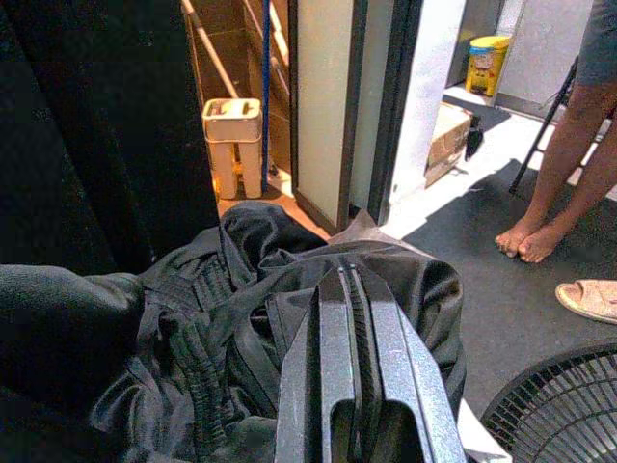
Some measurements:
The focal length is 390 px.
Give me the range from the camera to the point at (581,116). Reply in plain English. Estimated at 106.9 cm.
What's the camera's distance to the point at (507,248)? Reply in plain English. 120.3 cm or so.
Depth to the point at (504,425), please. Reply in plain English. It's 36.3 cm away.
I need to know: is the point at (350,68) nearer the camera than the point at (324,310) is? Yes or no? No
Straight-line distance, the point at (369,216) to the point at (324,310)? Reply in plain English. I'd say 120.3 cm.
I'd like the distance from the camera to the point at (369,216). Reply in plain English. Depth: 127.0 cm.
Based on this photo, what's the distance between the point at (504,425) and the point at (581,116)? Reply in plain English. My estimate is 104.1 cm.
